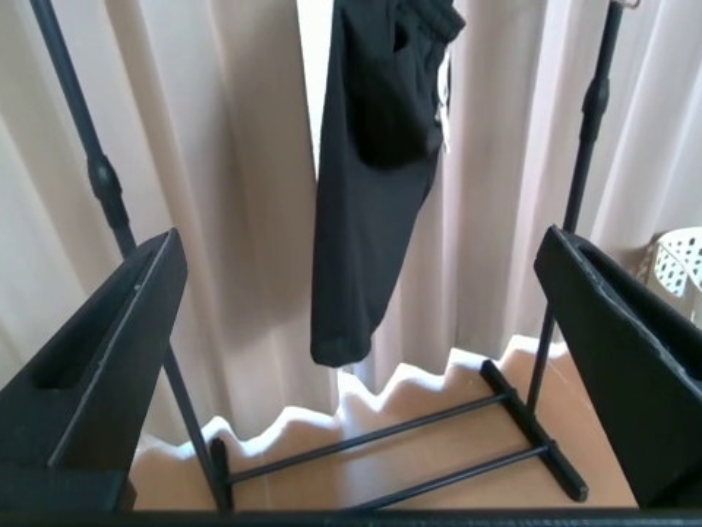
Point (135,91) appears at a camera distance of 31.4 in.
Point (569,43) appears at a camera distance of 37.7 in.
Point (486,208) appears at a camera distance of 43.4 in.
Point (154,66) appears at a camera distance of 30.3 in.
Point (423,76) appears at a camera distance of 21.4 in.
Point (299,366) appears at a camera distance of 47.6 in.
